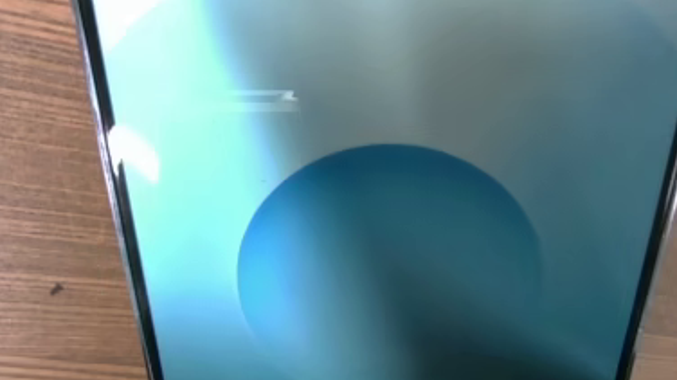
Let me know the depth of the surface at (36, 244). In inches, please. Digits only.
8.4

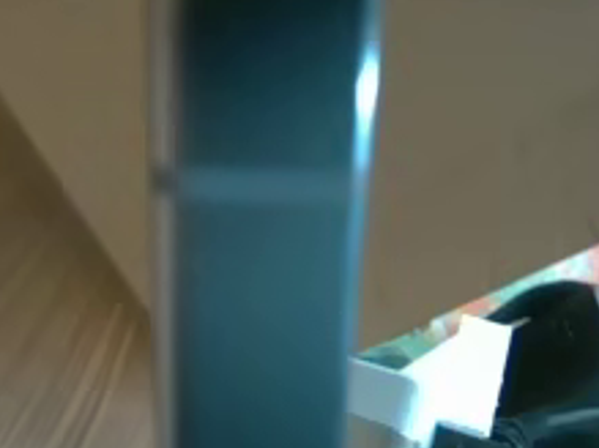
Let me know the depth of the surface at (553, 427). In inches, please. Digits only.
8.6

